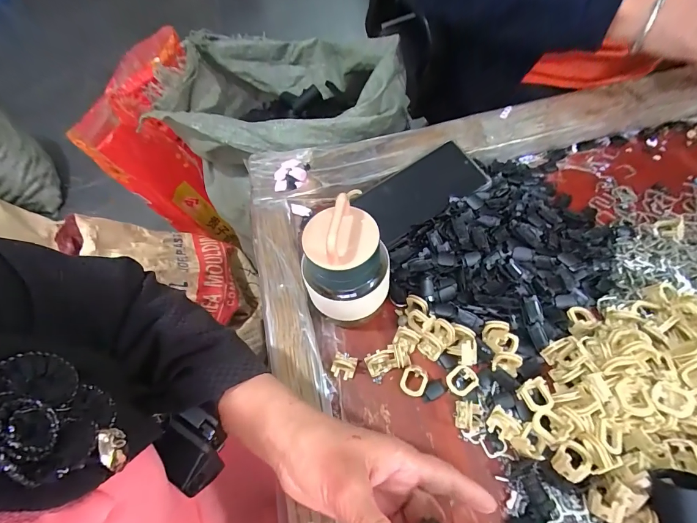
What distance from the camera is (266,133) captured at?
0.49 metres

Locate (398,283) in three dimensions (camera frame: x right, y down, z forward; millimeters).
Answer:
(50, 22, 344)

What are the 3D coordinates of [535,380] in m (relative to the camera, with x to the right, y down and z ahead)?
(0.156, 0.099, 0.287)

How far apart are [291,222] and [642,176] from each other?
413 mm

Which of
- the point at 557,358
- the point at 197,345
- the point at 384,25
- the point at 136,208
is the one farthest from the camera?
the point at 136,208

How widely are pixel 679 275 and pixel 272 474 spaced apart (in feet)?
1.41

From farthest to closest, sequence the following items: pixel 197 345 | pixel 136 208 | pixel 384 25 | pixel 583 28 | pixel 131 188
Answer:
pixel 136 208
pixel 384 25
pixel 131 188
pixel 583 28
pixel 197 345

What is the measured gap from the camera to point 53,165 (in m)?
1.56

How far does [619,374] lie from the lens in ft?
0.90

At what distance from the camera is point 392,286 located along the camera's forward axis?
34.6 centimetres

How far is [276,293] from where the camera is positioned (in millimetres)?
351

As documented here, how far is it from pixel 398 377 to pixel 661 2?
428 millimetres

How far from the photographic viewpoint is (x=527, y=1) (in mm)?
423

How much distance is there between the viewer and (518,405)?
28.7 centimetres

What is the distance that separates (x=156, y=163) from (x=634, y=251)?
809mm

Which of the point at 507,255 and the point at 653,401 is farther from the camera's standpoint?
the point at 507,255

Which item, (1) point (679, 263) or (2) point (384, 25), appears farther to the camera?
(2) point (384, 25)

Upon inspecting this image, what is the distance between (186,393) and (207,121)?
416mm

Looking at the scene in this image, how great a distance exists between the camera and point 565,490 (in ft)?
0.84

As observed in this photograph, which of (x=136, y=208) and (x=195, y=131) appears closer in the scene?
(x=195, y=131)

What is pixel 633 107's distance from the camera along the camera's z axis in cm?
40.7

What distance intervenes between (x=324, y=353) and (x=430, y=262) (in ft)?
0.45

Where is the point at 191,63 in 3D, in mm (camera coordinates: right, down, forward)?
(-301, -378, 660)
